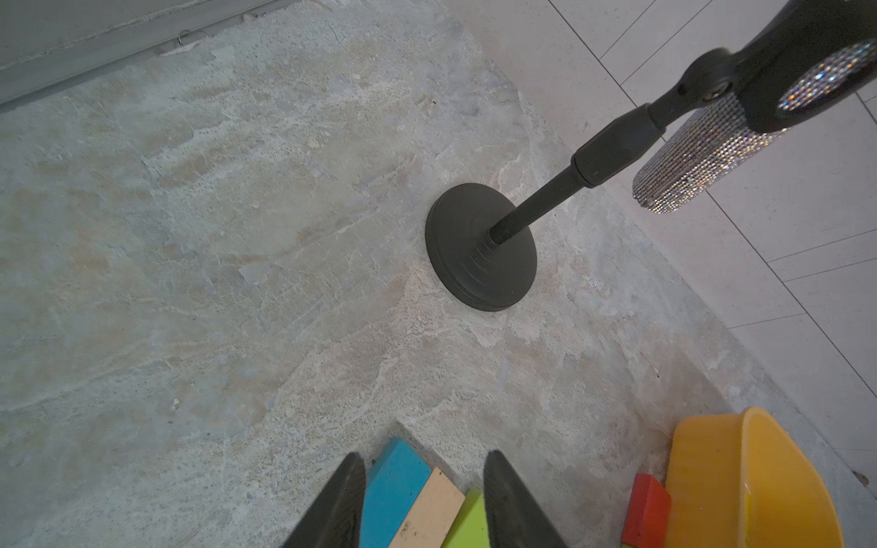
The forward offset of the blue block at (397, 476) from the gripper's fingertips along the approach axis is 2 inches.
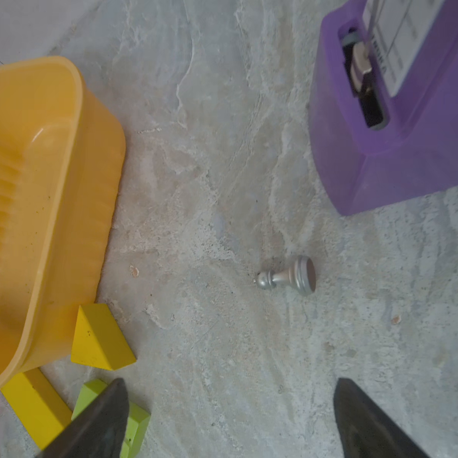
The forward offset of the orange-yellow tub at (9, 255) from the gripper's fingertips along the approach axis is 7 inches.
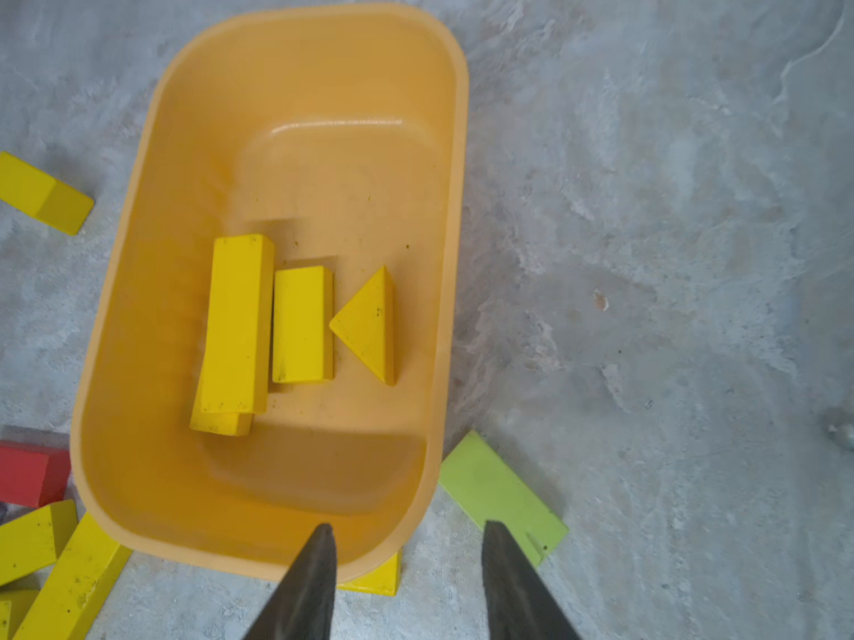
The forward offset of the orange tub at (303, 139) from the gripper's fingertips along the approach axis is 8 inches.
